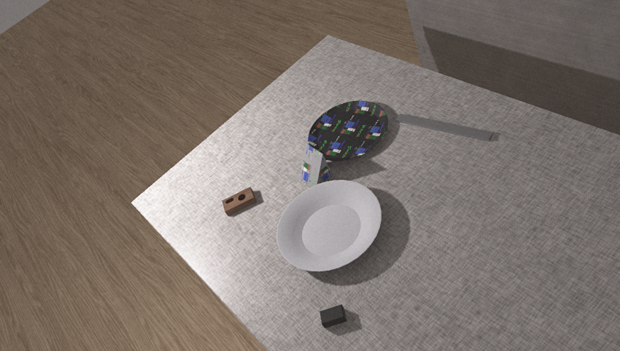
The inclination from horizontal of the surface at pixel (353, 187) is 29°.
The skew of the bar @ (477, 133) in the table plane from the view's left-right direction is 36°.
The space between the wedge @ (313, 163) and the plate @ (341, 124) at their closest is 1.1 cm.
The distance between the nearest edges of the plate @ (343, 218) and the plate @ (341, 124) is 5.9 cm.
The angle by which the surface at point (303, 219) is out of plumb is 68°.
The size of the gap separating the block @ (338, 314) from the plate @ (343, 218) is 6.0 cm.
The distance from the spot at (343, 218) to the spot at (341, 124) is 24.4 cm.
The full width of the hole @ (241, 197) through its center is 1.7 cm.
